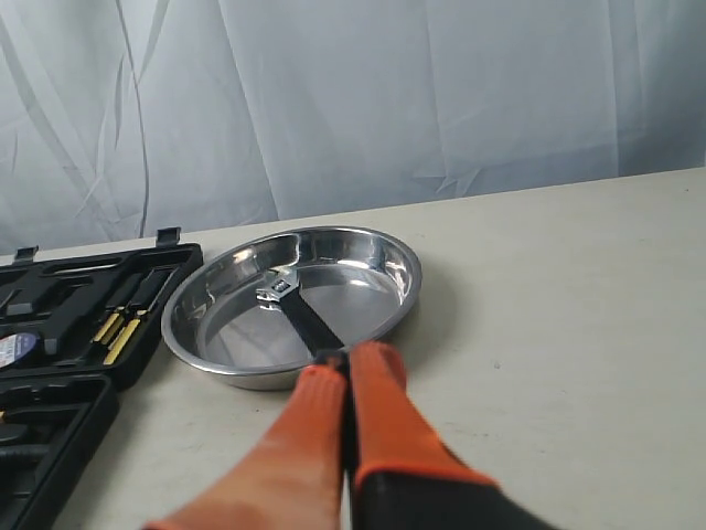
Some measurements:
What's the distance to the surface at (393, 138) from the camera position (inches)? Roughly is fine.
Somewhere near 28 inches.
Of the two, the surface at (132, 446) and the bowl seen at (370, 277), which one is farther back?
It's the bowl seen at (370, 277).
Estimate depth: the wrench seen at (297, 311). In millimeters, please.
It's 511 millimeters away.
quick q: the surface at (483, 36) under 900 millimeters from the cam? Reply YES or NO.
YES
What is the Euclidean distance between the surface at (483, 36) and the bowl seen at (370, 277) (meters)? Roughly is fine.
Looks like 0.33 meters.
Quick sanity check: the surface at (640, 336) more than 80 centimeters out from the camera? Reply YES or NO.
NO
